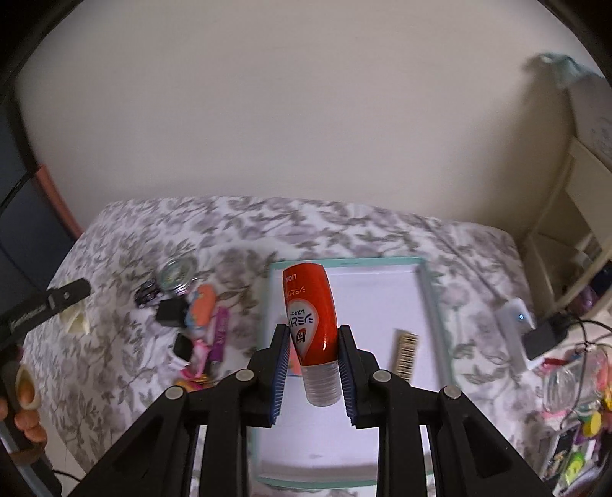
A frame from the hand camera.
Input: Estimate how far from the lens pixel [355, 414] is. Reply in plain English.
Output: From the lens, pixel [355, 414] is about 2.5 inches away.
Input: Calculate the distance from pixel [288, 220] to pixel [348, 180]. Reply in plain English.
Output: From pixel [288, 220] to pixel [348, 180] it is 5.5 inches.
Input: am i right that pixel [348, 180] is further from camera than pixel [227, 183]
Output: no
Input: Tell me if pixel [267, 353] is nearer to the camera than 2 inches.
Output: no
